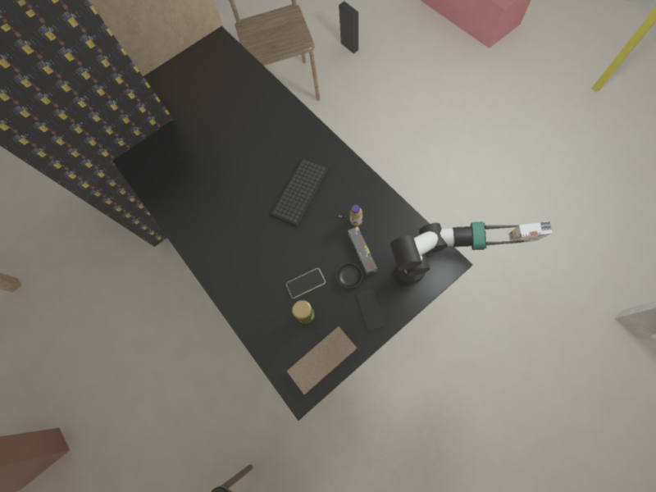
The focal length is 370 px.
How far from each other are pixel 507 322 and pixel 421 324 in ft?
1.567

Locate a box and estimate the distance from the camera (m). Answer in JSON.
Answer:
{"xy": [362, 251], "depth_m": 1.439}

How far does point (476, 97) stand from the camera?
260.4 cm

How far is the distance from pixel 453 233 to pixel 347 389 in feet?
3.706

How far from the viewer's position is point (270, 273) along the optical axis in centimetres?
147.7

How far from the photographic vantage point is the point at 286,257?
149.4cm

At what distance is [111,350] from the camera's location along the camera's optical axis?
2200mm

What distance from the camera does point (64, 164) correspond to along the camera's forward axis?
1591mm

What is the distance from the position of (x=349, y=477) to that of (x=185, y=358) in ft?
3.614

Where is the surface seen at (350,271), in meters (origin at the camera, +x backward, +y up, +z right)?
(-1.448, -0.101, 0.088)

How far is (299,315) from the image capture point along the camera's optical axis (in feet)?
4.222

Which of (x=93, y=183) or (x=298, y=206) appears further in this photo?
(x=93, y=183)

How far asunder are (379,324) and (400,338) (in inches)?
31.08

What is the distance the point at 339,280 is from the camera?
142.6cm

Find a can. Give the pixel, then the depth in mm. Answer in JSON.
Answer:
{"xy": [303, 312], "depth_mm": 1289}

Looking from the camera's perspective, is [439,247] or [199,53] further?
[199,53]

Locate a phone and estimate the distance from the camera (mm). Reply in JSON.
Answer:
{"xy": [305, 283], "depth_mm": 1442}

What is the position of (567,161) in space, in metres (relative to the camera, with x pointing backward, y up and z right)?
(-2.380, 0.544, 1.533)

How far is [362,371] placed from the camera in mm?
2044

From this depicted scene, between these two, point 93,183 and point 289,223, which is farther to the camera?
point 93,183
